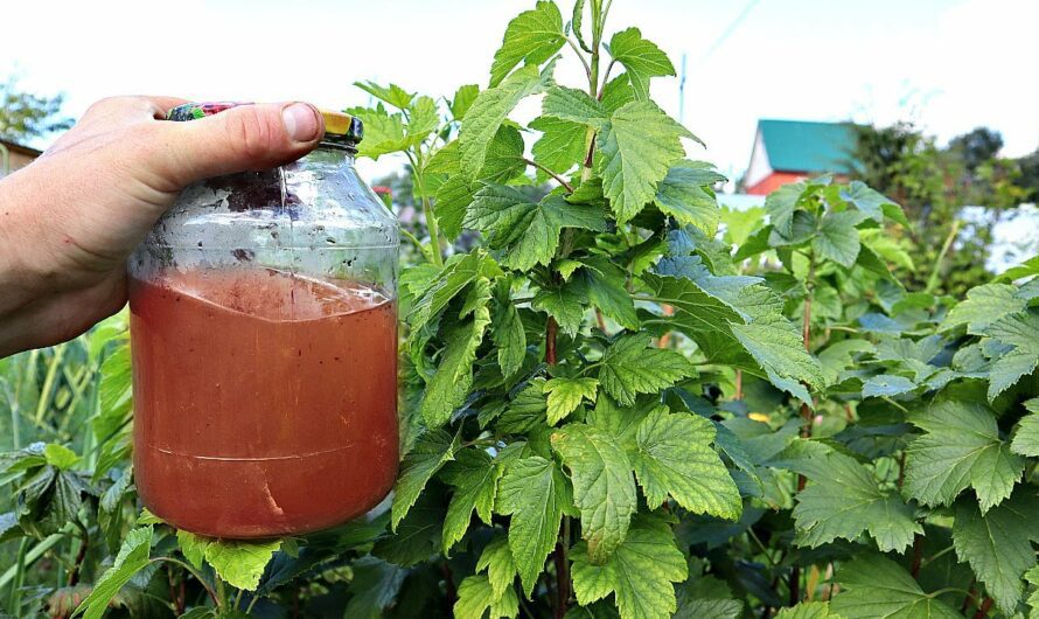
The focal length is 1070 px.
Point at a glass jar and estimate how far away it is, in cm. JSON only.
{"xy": [269, 346], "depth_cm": 47.8}
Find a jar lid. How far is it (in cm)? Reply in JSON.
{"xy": [332, 118], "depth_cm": 49.3}
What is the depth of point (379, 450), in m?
0.520
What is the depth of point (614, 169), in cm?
47.9
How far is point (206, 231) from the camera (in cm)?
49.7
